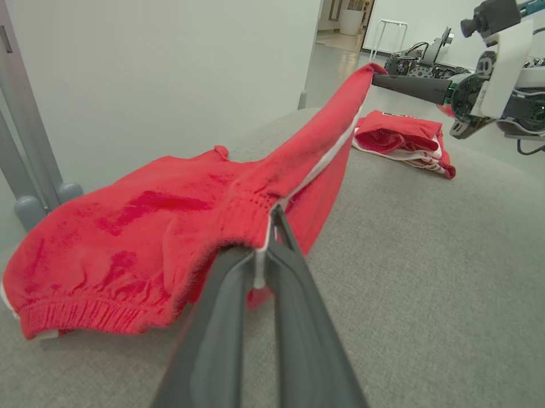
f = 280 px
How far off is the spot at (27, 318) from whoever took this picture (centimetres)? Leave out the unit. 15.3
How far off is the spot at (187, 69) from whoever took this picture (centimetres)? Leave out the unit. 60.4
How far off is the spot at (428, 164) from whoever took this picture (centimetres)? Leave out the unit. 40.6
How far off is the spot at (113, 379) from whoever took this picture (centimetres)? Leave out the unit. 15.2
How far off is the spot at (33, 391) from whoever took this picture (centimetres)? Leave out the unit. 14.0
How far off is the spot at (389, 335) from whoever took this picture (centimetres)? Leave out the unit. 20.0
